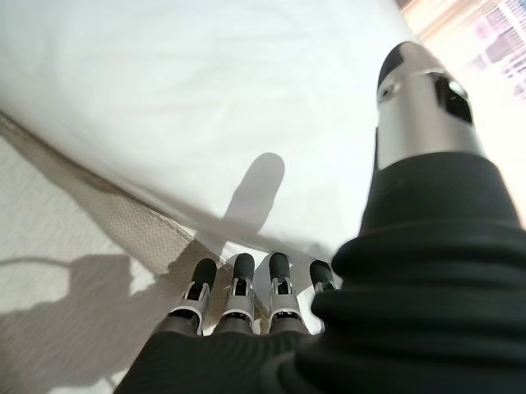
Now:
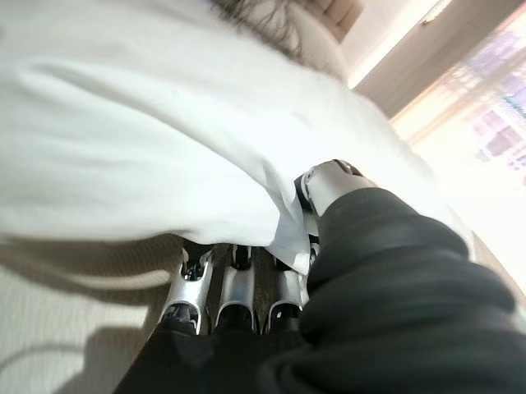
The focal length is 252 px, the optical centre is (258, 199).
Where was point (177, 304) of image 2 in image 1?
on the gripper
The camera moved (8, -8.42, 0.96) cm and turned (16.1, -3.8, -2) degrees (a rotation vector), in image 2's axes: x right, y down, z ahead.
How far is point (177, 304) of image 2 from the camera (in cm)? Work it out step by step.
In image 1: it moves with the camera, so can't triangulate
Estimated depth ≈ 8.4 cm
